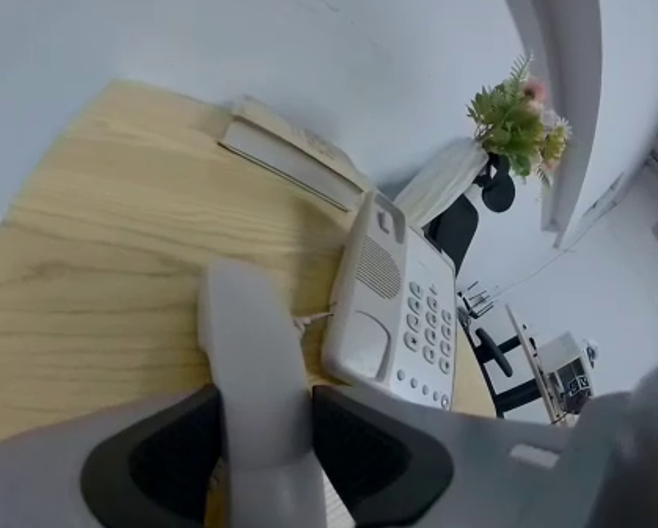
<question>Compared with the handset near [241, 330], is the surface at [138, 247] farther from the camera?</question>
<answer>Yes</answer>
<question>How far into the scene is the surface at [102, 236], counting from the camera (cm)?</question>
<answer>10.8 centimetres</answer>
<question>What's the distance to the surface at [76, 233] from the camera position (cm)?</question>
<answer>9.5 centimetres</answer>
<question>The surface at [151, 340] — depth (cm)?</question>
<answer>10.1 centimetres</answer>
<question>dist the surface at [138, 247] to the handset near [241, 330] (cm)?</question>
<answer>9.7 centimetres</answer>
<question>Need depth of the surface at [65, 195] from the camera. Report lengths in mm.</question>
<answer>98 millimetres</answer>
